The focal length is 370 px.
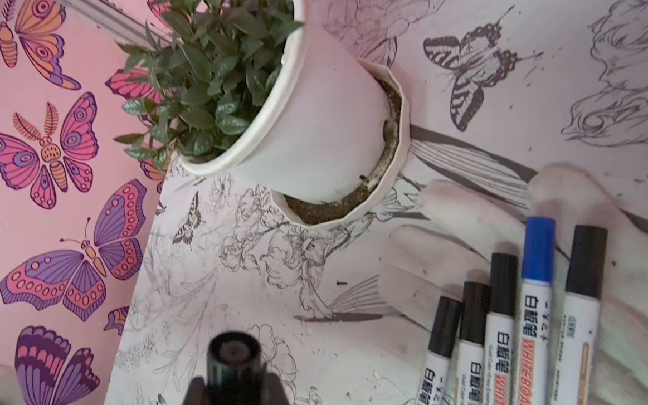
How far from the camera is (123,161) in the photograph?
66.5 centimetres

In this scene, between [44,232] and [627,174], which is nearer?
[627,174]

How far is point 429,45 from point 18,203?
63.8 cm

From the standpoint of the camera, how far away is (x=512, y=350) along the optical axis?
251mm

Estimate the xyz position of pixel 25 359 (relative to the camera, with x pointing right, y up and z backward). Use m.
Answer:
(-0.509, -0.255, -0.554)

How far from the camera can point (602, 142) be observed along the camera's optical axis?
10.47 inches

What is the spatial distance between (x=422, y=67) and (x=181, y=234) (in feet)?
1.317

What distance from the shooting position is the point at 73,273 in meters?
0.605

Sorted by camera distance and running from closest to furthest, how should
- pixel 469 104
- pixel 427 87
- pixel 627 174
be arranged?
pixel 627 174 → pixel 469 104 → pixel 427 87

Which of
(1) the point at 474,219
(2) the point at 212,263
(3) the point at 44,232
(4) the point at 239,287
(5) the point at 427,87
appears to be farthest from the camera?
(3) the point at 44,232

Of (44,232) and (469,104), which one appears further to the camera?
(44,232)

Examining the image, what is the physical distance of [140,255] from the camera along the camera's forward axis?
698 millimetres

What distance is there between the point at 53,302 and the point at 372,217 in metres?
0.586

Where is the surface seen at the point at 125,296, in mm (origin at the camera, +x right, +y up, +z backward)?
(-391, -175, -680)

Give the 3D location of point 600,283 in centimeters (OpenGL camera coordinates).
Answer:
(13.2, -3.7, -23.0)

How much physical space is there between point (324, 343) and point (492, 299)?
14.5 centimetres

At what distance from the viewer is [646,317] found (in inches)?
9.00

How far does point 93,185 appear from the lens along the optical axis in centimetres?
62.5

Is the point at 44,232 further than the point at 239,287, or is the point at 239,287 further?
the point at 44,232

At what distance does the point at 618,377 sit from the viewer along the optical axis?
22.6 cm

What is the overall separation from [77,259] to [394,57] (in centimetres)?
60.5

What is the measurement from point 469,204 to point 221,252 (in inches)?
12.00

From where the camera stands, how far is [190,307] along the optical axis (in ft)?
1.608
